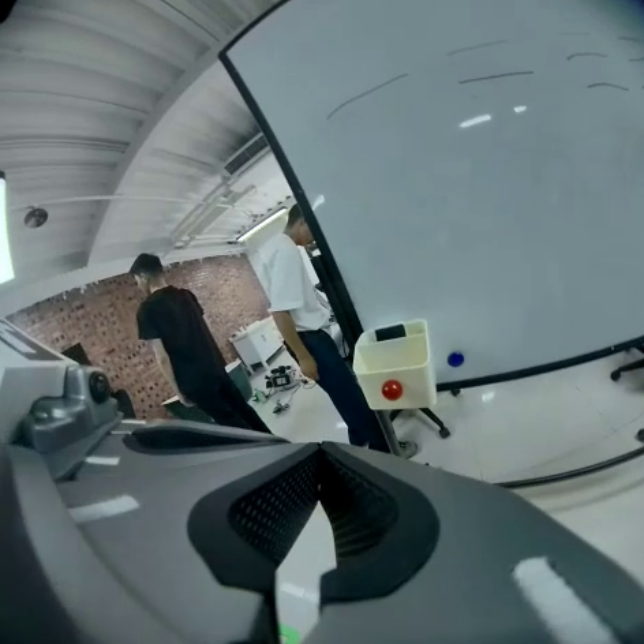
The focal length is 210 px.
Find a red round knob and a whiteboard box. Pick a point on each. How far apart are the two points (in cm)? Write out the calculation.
Red round knob: pixel (392, 389), depth ≈ 29.0 cm
Whiteboard box: pixel (401, 360), depth ≈ 34.5 cm
Difference across the image ≈ 5.2 cm
Depth difference = 34.5 − 29.0 = 5.5 cm
Straight-line distance = √(difference across the image² + depth difference²) = √(5.2² + 5.5²) = 7.6 cm
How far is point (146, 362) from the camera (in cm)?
204.9
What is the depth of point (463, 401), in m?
1.21
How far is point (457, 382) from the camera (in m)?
0.37
